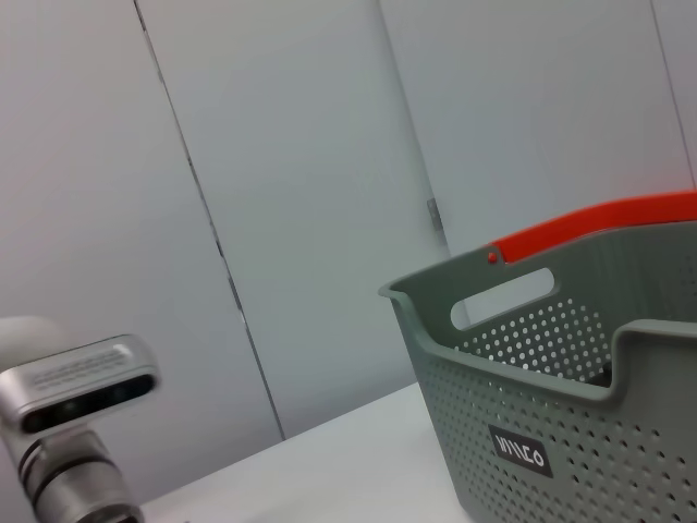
How far into the scene is the point at (528, 226), counting from the camera? -> 0.760 meters.
How far away from the viewer does the point at (75, 189) sit? -> 0.834 meters.
How far away from the viewer does the point at (663, 424) sit? -> 0.282 meters.
Please determine how far apart the point at (542, 156) and the point at (528, 226) are. -> 0.090 meters.
Could you estimate how far the point at (404, 399) is from the camera? -> 0.839 meters.
Distance between the point at (619, 148) and the point at (404, 399) please -> 0.402 meters.
